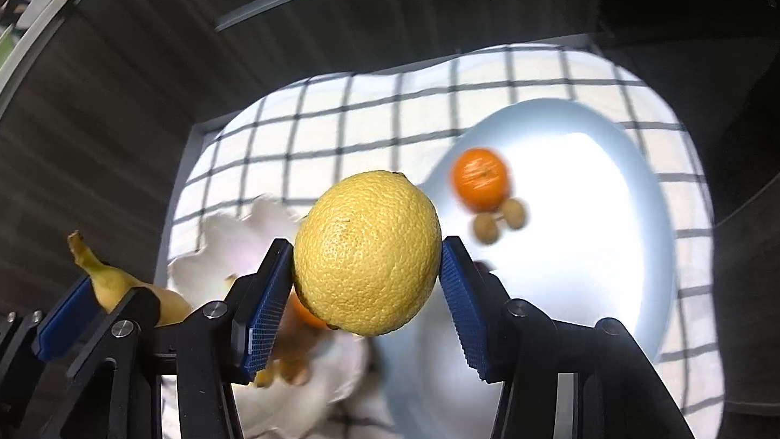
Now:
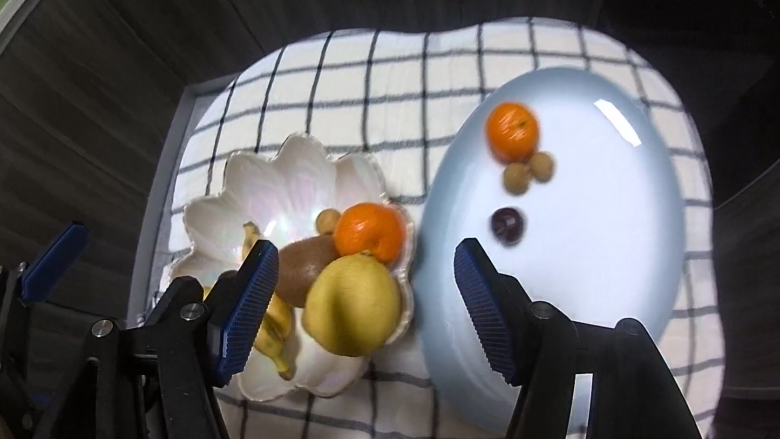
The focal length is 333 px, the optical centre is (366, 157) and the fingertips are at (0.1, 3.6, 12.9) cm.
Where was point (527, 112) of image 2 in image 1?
[495, 157]
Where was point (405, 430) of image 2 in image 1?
out of view
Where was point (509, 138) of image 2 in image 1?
[475, 188]
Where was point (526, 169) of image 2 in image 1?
[496, 217]
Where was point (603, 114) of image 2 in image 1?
[583, 146]
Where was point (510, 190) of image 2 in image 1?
[479, 239]
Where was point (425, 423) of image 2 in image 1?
out of view
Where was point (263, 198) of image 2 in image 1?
[240, 254]
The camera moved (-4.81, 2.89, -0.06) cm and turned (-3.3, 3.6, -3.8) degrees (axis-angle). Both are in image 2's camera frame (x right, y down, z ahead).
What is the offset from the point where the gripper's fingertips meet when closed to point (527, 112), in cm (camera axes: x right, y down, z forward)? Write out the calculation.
Match in image 1: (495, 157)
Lens distortion: too large to triangulate
Depth by eye: about 23.9 cm
Right of the camera: about 12.7 cm
Down from the camera: about -3.5 cm
Offset = (right, down, depth) - fingertips = (12.7, -3.5, 23.9) - (0.1, 3.6, 12.9) = (12.6, -7.1, 11.0) cm
Between the fingers? no
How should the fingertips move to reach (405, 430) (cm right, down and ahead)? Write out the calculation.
Match in image 1: out of view, so can't triangulate
Depth by eye: about 18.8 cm
Right of the camera: about 3.0 cm
Down from the camera: about 20.6 cm
Offset = (right, down, depth) - fingertips = (3.0, 20.6, 18.8) - (0.1, 3.6, 12.9) = (2.9, 17.0, 5.9) cm
Between the fingers? no
